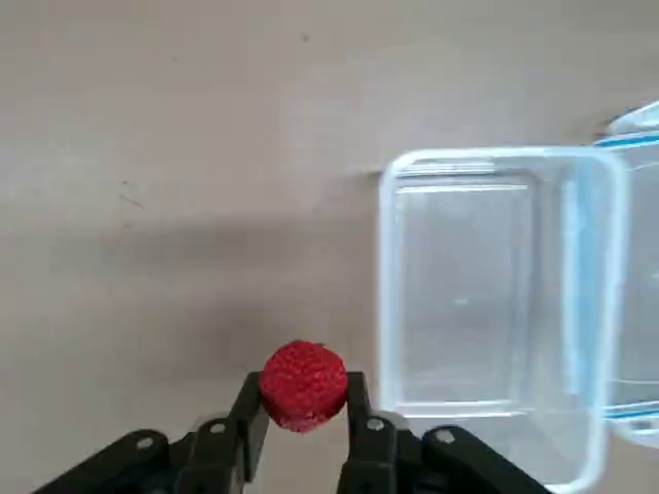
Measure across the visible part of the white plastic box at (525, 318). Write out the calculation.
Real size ≈ 17.0 cm
Edges: (380, 317), (617, 320)
Apparent size = √((617 − 380)² + (320 − 317)²) = 237 px
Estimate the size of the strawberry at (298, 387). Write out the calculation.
Real size ≈ 3.0 cm
Edges: (265, 406), (342, 363)
Apparent size = √((342 − 265)² + (406 − 363)²) = 88 px
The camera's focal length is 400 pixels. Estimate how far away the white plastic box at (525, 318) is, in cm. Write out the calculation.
Distance = focal length × real size ÷ apparent size = 400 × 17.0 ÷ 237 = 28.7 cm
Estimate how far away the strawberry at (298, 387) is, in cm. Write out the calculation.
Distance = focal length × real size ÷ apparent size = 400 × 3.0 ÷ 88 = 13.6 cm
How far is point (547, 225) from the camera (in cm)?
26.8
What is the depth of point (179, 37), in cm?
25.5
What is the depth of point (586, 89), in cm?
26.0
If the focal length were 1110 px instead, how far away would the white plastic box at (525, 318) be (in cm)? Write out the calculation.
Distance = focal length × real size ÷ apparent size = 1110 × 17.0 ÷ 237 = 79.6 cm
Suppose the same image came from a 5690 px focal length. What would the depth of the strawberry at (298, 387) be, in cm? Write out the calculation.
Distance = focal length × real size ÷ apparent size = 5690 × 3.0 ÷ 88 = 194.0 cm
